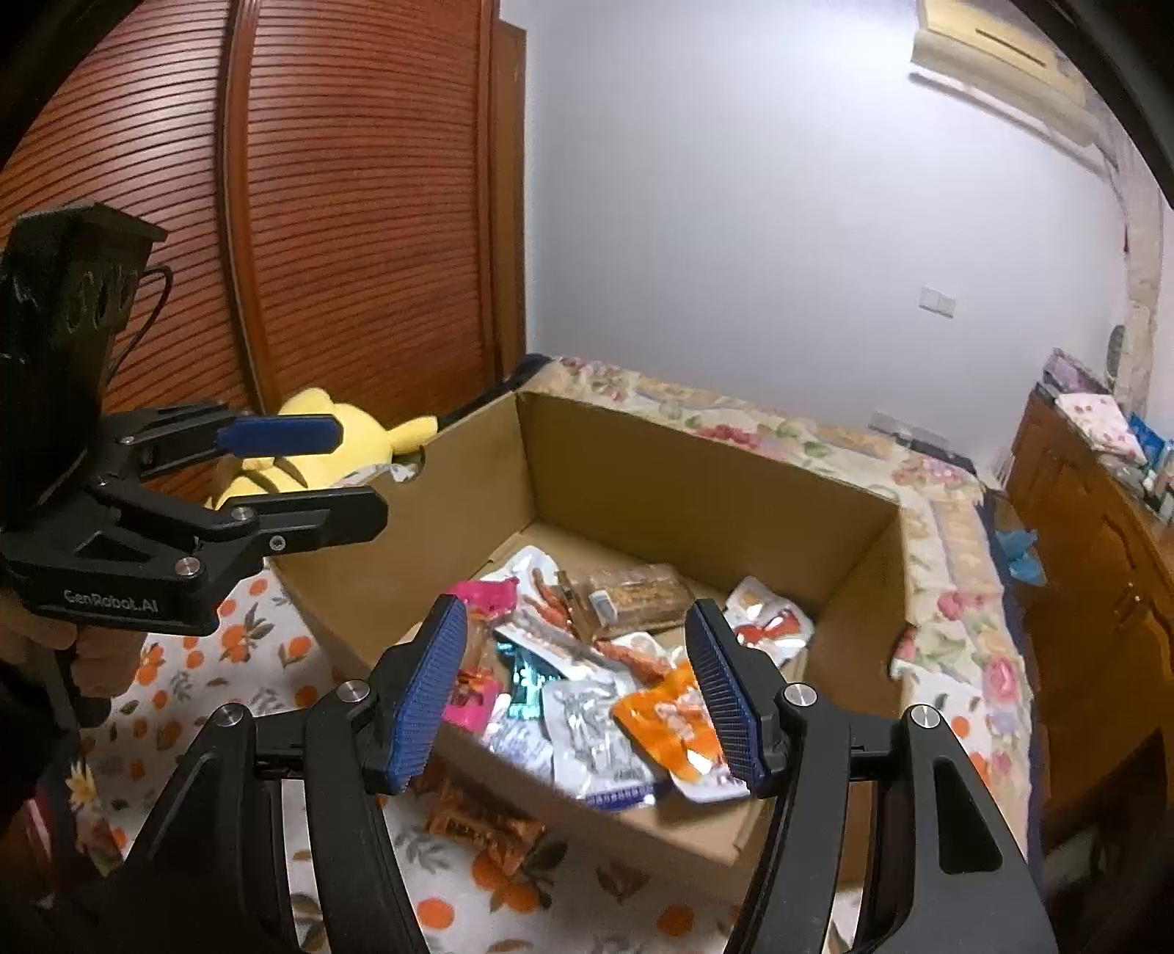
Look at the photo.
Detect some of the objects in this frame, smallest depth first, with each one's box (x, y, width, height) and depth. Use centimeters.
clear plastic snack package: [542, 680, 115, 130], 21.4 cm
orange snack packet: [611, 662, 113, 120], 22.9 cm
clear plastic snack package: [560, 564, 133, 78], 28.9 cm
clear plastic snack package: [724, 576, 90, 92], 30.2 cm
pink snack packet: [446, 577, 73, 43], 30.4 cm
brown cardboard box: [278, 392, 627, 509], 36.7 cm

